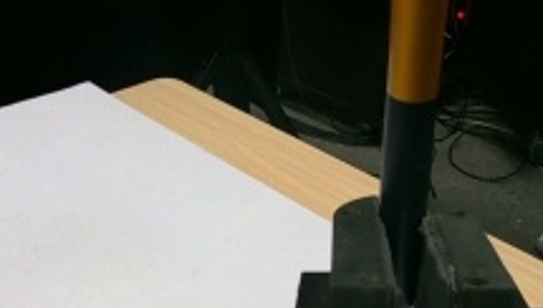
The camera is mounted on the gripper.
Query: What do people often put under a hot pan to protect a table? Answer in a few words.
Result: A trivet or heatproof mat
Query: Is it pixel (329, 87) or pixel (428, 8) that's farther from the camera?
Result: pixel (329, 87)
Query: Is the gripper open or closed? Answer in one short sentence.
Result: The gripper is closed around an object.
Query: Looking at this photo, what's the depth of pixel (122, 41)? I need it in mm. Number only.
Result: 1392
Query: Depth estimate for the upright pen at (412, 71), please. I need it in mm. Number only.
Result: 83
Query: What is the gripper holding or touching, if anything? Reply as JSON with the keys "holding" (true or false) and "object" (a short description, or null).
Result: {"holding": true, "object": "pen-like stick, orange-gold at the top and dark grey below"}
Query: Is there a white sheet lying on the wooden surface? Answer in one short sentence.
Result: Yes, a white sheet covers part of the wooden surface.
